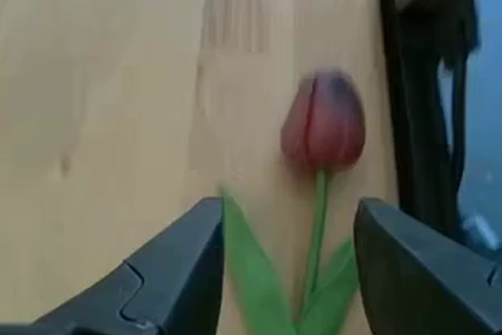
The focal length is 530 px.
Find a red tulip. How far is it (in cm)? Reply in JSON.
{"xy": [324, 126], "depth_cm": 22.4}
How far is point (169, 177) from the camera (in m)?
0.229
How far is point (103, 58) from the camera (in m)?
0.250
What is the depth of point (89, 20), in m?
0.259
